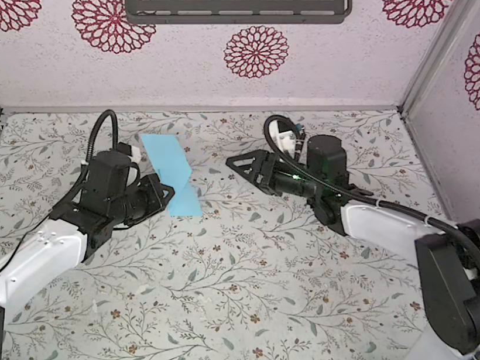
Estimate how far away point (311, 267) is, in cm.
94.5
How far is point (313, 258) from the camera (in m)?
0.95
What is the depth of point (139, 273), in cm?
93.2
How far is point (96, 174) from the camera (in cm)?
66.8
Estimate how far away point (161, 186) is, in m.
0.84
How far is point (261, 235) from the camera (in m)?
0.99
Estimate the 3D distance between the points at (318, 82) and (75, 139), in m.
0.69
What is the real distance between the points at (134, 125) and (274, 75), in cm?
41.5
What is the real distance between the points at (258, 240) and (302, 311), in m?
0.17
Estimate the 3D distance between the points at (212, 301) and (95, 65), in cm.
67.6
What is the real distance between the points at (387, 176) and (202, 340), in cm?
62.2
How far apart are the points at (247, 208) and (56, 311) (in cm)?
47.6
